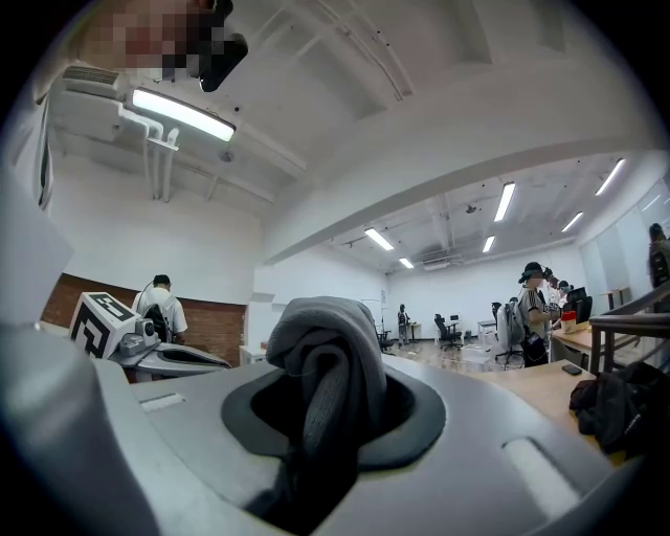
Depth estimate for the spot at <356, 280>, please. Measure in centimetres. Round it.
554 cm
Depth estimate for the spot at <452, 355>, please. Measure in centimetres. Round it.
348 cm
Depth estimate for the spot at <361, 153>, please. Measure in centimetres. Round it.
161 cm
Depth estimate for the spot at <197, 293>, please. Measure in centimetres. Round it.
203 cm
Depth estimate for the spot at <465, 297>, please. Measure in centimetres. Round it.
493 cm
